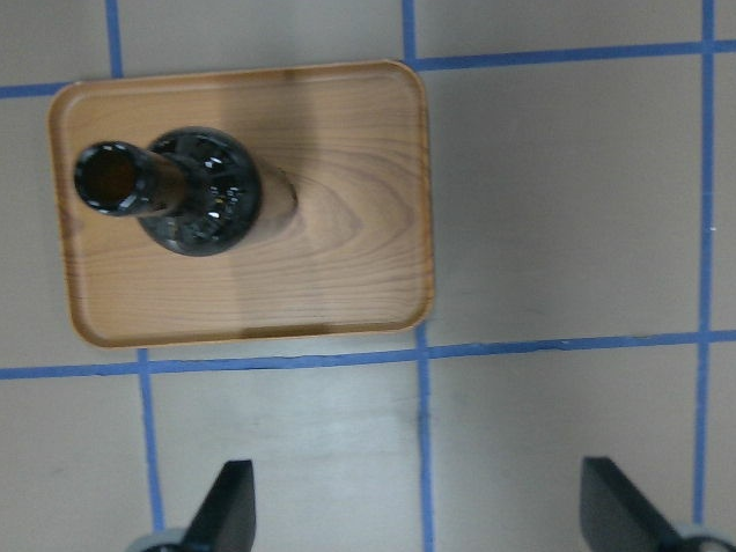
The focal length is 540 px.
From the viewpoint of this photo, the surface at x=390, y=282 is 455 mm away.
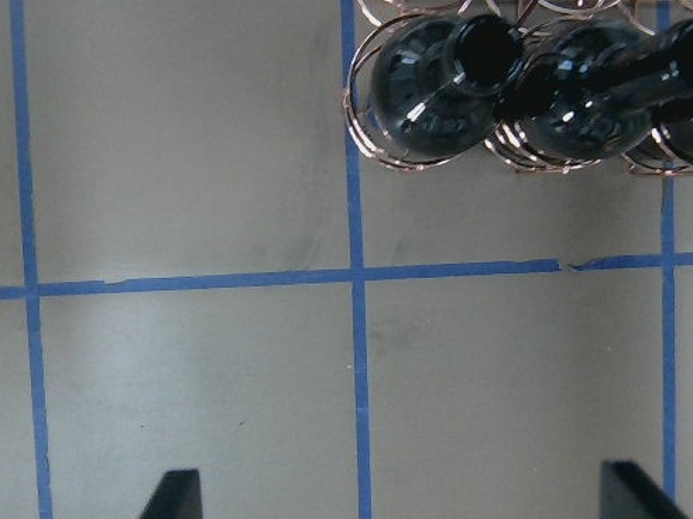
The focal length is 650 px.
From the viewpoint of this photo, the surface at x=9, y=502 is 507 mm away.
